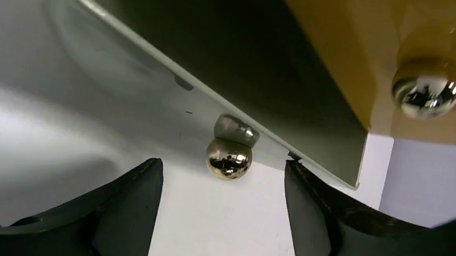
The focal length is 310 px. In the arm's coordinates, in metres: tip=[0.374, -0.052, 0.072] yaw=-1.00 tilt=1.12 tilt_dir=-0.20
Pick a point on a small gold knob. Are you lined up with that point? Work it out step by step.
Small gold knob: pixel (228, 157)
Going straight down, the gripper lands at: (222, 166)
Offset right in the picture ≈ 0.000 m
Offset up in the picture ≈ 0.004 m
Picture right, in the arm's axes = (cos(yaw), sin(yaw)) = (cos(-1.00), sin(-1.00)) = (0.540, -0.841)
Picture up, in the arm's axes = (-sin(yaw), cos(yaw)) = (0.841, 0.540)
Move = offset right · picture right + offset up · picture up = 0.000 · (0.540, -0.841) + 0.004 · (0.841, 0.540) = (0.003, 0.002) m
New position = tip + move = (0.374, -0.052) + (0.003, 0.002) = (0.377, -0.050) m
Distance to move = √(0.003² + 0.002²) = 0.004 m
Lined up (within 0.02 m)? 0.004 < 0.02, so yes
